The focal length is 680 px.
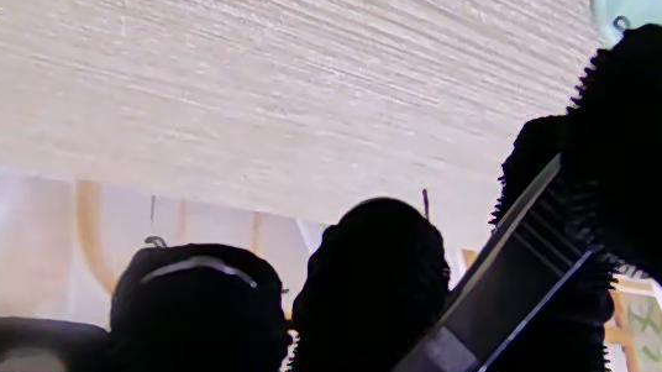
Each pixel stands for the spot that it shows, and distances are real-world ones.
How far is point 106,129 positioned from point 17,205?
152 millimetres

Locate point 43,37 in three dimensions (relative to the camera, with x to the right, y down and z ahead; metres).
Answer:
(-0.079, -0.041, 0.189)

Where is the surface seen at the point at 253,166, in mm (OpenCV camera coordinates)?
(-36, -9, 312)

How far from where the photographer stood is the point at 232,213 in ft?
1.477

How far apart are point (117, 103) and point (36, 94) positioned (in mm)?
28

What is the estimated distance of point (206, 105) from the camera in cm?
23.3

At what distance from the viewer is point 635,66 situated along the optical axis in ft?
0.267

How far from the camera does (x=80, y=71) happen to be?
210 mm

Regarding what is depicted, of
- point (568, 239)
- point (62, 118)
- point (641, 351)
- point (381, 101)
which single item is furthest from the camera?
point (641, 351)

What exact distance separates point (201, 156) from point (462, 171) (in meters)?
0.115

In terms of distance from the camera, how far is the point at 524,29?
0.161 m

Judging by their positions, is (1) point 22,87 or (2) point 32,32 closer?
(2) point 32,32

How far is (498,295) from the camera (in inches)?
3.66

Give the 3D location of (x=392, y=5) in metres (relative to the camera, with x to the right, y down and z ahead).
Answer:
(0.014, -0.040, 0.154)

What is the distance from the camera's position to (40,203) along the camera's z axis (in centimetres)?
39.4

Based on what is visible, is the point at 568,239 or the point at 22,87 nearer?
the point at 568,239

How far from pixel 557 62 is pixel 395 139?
0.086 meters

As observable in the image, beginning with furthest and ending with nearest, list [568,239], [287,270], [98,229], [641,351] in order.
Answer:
[641,351]
[287,270]
[98,229]
[568,239]

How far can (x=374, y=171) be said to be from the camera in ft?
0.995

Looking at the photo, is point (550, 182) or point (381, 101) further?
point (381, 101)

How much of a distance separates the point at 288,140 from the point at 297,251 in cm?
21.4

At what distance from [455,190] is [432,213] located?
6.0 centimetres

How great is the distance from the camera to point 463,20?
0.523 ft
